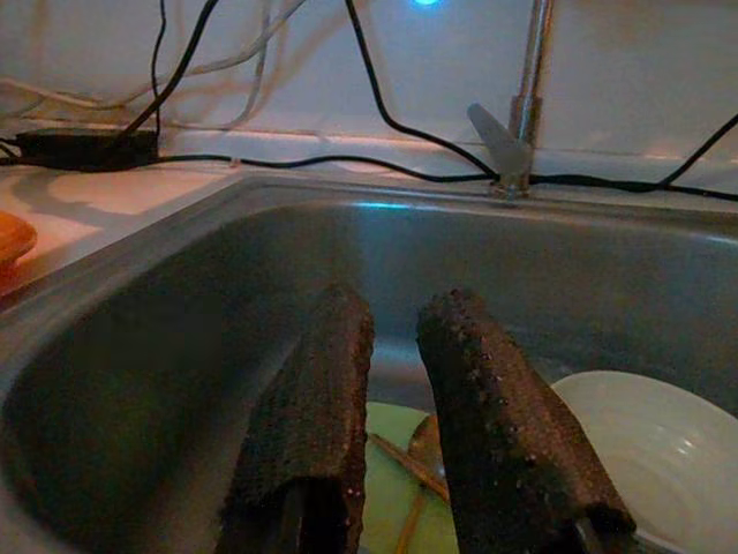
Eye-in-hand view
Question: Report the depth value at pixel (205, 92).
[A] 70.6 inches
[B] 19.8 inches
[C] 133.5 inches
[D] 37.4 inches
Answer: [B]

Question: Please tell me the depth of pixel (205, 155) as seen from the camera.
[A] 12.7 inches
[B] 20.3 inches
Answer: [B]

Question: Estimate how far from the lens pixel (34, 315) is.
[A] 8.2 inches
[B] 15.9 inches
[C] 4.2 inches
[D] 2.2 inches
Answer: [A]

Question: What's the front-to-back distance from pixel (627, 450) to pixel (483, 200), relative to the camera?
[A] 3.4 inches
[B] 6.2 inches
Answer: [A]

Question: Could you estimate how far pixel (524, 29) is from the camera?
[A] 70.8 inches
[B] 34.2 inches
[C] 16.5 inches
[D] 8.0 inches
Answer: [C]

